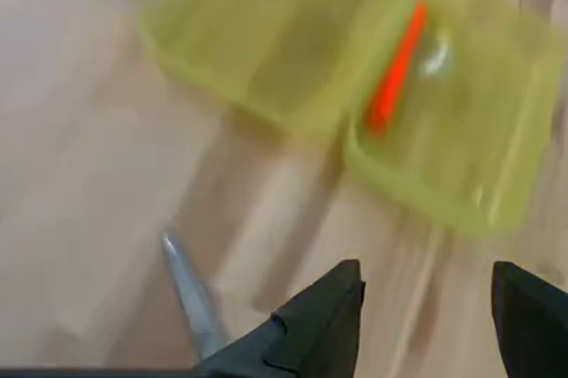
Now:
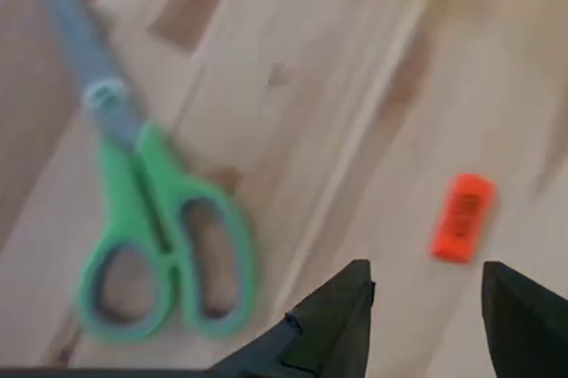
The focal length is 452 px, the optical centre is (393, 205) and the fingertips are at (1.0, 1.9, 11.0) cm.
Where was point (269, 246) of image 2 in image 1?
out of view
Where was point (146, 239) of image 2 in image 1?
out of view
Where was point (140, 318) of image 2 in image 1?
out of view
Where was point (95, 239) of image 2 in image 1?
out of view
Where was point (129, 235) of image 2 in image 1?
out of view
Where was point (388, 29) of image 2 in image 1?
[410, 283]
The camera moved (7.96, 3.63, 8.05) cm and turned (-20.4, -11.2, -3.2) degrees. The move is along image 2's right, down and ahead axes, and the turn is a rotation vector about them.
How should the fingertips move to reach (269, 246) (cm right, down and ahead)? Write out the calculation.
In image 1: out of view, so can't triangulate
Depth ≈ 23.6 cm
Right of the camera = (x - centre x) * depth / focal length = (269 - 393) * 23.6 / 452 = -6.5 cm
Down from the camera = (y - centre y) * depth / focal length = (246 - 205) * 23.6 / 452 = 2.1 cm
From the fingertips = (right, down, depth) - fingertips = (-6.5, 2.1, 23.6) - (1.0, 1.9, 11.0) = (-7.5, 0.2, 12.6) cm
Would the fingertips close on that exact spot? no
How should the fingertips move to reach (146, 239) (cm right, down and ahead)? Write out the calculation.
In image 1: out of view, so can't triangulate
Depth ≈ 21.2 cm
Right of the camera = (x - centre x) * depth / focal length = (146 - 393) * 21.2 / 452 = -11.6 cm
Down from the camera = (y - centre y) * depth / focal length = (239 - 205) * 21.2 / 452 = 1.6 cm
From the fingertips = (right, down, depth) - fingertips = (-11.6, 1.6, 21.2) - (1.0, 1.9, 11.0) = (-12.6, -0.3, 10.2) cm
Would the fingertips close on that exact spot? no
